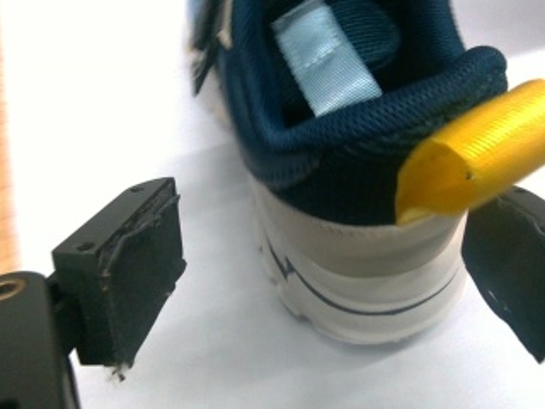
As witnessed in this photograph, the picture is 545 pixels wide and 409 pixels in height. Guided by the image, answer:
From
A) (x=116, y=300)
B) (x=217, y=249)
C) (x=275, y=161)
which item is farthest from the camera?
(x=217, y=249)

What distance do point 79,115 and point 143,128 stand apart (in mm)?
40

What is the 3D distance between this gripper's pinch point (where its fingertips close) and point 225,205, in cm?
8.3

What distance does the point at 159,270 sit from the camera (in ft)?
0.305

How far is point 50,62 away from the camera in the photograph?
0.740 feet

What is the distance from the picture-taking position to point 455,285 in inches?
5.70

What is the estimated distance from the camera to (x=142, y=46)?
21.9 cm

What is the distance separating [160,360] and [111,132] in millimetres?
118

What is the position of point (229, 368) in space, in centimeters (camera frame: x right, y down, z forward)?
(-1.8, 6.9, 15.7)

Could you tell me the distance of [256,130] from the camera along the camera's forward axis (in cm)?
9.9

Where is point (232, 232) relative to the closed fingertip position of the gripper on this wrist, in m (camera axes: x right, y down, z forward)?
(-0.037, 0.011, 0.067)

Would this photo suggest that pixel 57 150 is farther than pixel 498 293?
Yes

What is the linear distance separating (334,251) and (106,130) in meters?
0.148

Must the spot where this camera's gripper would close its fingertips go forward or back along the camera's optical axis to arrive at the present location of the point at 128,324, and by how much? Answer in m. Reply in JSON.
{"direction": "back", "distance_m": 0.030}

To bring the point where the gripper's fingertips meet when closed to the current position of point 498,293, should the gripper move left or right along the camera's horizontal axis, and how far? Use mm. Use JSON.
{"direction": "right", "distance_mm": 37}

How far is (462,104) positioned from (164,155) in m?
0.149

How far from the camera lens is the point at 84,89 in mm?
214

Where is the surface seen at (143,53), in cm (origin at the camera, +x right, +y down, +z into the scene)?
(-7.3, -8.7, 21.7)

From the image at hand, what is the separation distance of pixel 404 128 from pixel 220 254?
11.5 cm

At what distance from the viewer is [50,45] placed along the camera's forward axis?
23.1 cm

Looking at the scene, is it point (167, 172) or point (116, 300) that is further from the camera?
point (167, 172)

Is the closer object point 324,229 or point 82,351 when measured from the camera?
point 82,351

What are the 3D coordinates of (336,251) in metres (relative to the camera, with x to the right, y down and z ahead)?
(0.020, 0.015, 0.115)

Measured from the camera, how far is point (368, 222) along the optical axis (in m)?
0.099

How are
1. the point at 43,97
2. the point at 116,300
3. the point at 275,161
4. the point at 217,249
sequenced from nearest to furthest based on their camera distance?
the point at 116,300 → the point at 275,161 → the point at 217,249 → the point at 43,97

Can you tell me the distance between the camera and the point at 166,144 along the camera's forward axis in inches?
7.68

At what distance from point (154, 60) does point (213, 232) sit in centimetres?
10.9
